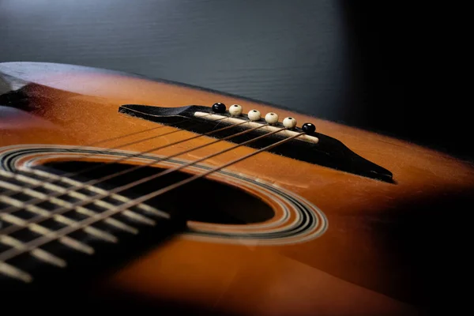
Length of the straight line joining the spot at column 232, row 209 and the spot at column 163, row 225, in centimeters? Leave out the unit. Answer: 6.6
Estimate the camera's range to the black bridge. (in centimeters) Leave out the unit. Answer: 33.7
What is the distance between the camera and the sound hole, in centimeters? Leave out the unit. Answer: 29.6
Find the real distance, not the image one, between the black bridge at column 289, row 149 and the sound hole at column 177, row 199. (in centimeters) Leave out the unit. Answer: 7.0
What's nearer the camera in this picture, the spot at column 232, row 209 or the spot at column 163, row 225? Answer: spot at column 163, row 225
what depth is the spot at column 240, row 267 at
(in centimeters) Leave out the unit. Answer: 22.0
